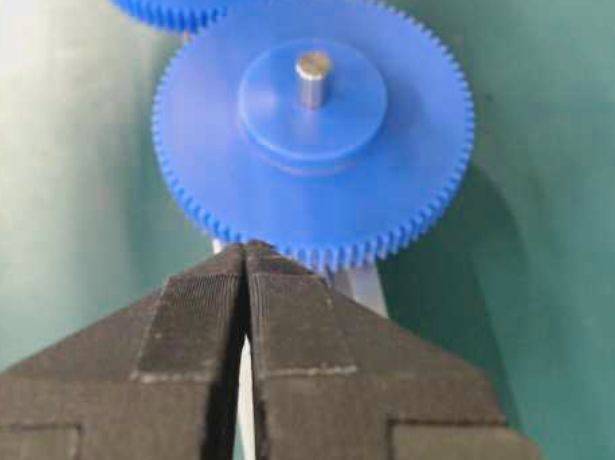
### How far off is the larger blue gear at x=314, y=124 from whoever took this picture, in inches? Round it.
12 in.

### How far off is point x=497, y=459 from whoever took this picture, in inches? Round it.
3 in.

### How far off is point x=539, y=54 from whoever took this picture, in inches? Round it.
16 in.

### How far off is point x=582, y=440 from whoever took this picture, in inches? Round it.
13 in.

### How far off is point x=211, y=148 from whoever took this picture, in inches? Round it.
12 in.

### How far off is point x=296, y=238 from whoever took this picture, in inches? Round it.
12 in.

